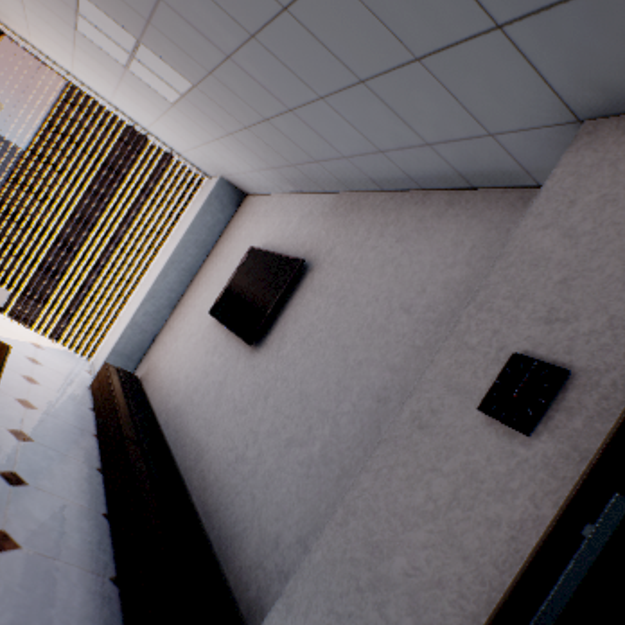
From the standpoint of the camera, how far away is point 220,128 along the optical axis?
527 cm

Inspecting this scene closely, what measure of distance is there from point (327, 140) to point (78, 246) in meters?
61.1

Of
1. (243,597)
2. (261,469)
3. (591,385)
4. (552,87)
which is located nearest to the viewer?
(591,385)

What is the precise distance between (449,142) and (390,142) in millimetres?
495

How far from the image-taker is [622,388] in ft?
5.06

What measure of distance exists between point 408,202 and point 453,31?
5.60 ft

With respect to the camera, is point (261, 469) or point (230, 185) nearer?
point (261, 469)

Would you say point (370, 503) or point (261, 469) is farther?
point (261, 469)

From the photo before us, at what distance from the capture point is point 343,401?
10.6ft

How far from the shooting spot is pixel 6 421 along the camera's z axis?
433 cm

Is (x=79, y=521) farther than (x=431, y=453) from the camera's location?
Yes

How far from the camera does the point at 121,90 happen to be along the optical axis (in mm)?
6146

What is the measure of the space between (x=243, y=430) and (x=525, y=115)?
2.63m

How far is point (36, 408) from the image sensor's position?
16.3ft

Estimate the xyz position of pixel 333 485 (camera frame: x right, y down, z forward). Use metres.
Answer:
(0.10, 0.89, 2.90)

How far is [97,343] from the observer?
7.90 metres

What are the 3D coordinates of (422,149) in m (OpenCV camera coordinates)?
(0.60, -0.89, 3.29)

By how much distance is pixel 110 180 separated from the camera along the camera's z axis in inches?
2354

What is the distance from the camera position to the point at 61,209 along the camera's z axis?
192 ft

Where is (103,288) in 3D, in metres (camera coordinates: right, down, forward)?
(-22.67, -2.47, 61.23)

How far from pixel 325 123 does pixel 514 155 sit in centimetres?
136

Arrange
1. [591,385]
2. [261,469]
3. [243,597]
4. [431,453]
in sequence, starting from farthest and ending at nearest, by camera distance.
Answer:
1. [261,469]
2. [243,597]
3. [431,453]
4. [591,385]

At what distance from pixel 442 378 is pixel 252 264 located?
3.64m
